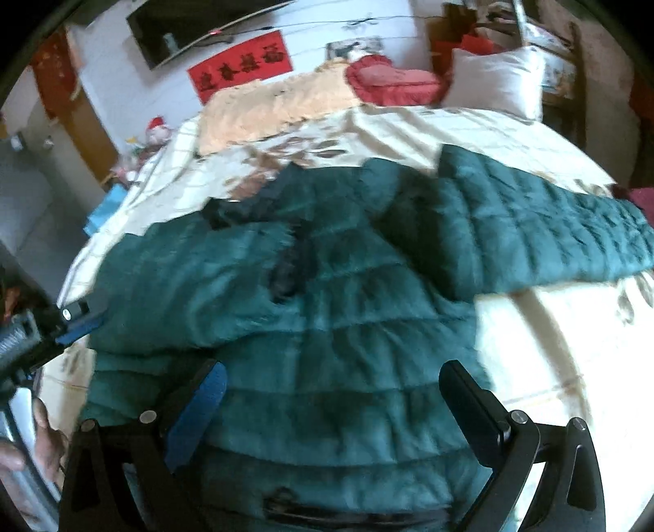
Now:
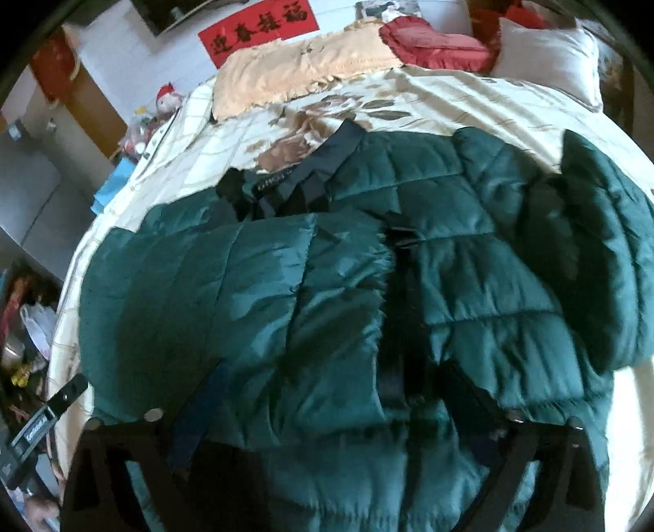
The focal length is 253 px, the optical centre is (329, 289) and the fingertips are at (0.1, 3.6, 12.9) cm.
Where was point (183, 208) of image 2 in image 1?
[175, 226]
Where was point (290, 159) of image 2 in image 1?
[255, 192]
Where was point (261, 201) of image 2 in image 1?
[229, 219]
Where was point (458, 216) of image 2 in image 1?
[343, 216]
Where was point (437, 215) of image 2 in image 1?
[331, 217]
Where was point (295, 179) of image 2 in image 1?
[250, 204]
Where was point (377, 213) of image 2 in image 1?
[294, 220]
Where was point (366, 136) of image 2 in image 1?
[300, 173]
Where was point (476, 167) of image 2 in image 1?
[365, 185]
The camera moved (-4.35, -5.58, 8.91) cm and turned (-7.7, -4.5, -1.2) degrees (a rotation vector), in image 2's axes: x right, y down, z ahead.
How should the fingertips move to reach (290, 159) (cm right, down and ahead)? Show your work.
Match in image 1: (255, 192)
Lens distortion: too large to triangulate
Depth ≈ 27.8 cm
Right of the camera ≈ -4.8 cm
Down from the camera ≈ -15.9 cm
From the fingertips = (right, down, depth) − fingertips = (-4.8, -15.9, 27.8) − (0.1, 3.6, 12.9) = (-4.9, -19.5, 14.9) cm
If I closed now, would that point be between the fingertips? no
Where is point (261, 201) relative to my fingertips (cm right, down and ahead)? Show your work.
Match in image 1: (229, 219)
Lens distortion: too large to triangulate
Depth ≈ 19.2 cm
Right of the camera ≈ -5.5 cm
Down from the camera ≈ -7.1 cm
From the fingertips = (right, down, depth) − fingertips = (-5.5, -7.1, 19.2) − (0.1, 3.6, 12.9) = (-5.6, -10.7, 6.3) cm
If I closed now, would that point be between the fingertips? no
